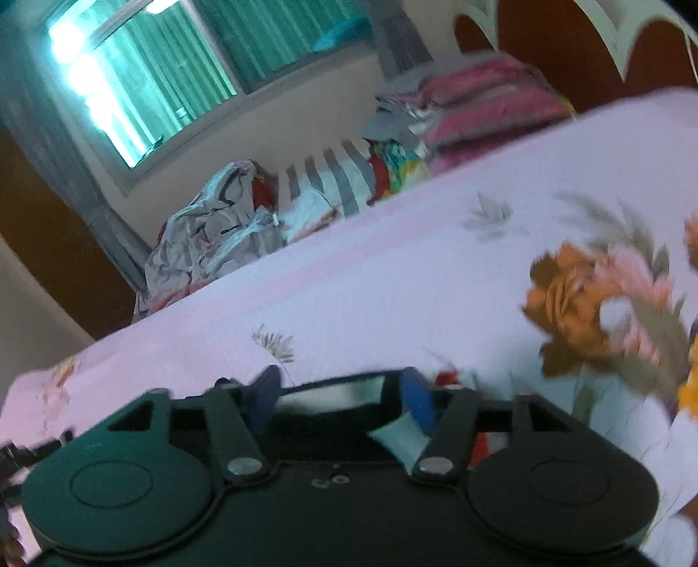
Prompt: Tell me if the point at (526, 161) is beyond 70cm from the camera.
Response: no

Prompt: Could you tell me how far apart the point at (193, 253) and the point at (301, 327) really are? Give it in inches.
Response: ~40.7in

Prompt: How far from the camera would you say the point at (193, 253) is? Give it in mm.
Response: Depth: 1147mm.

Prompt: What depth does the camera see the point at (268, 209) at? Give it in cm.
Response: Around 123.3cm.

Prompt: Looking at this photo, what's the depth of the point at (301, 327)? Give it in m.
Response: The camera is 0.290m from the point at (301, 327).

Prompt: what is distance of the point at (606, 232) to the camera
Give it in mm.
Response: It's about 205mm away.

